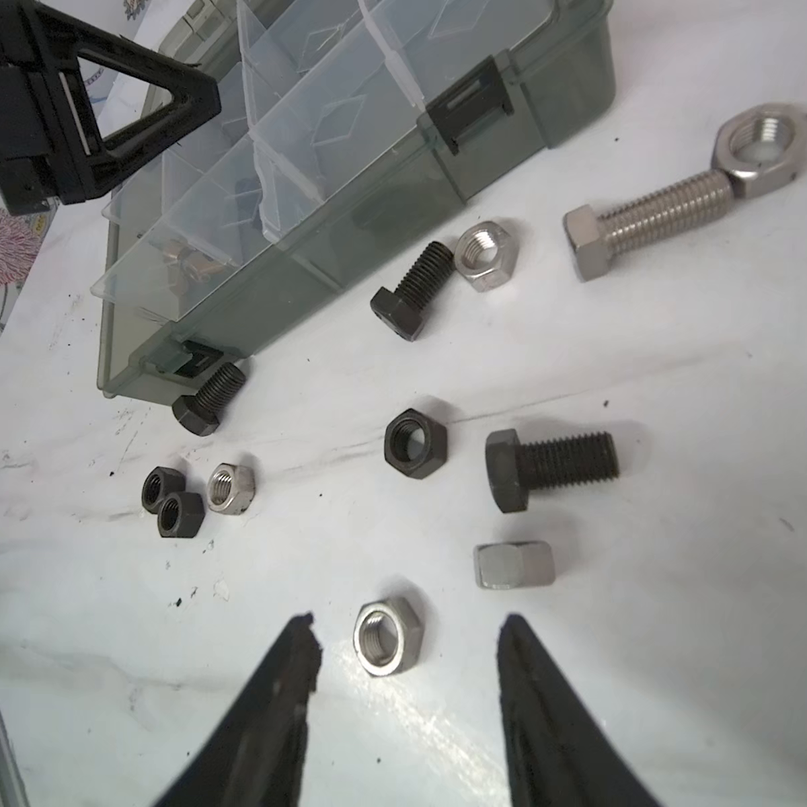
Q: If this shot were printed on clear film and looked at from the front, would the silver nut at (x=388, y=629) appear on the right or left of the black hex nut at (x=182, y=511)?
A: Right.
Q: If the silver nut at (x=388, y=629) stays put and the black hex nut at (x=182, y=511) is nudged so they touch, which way is the black hex nut at (x=182, y=511) nudged, left or right, as the camera sees it?
A: Right.
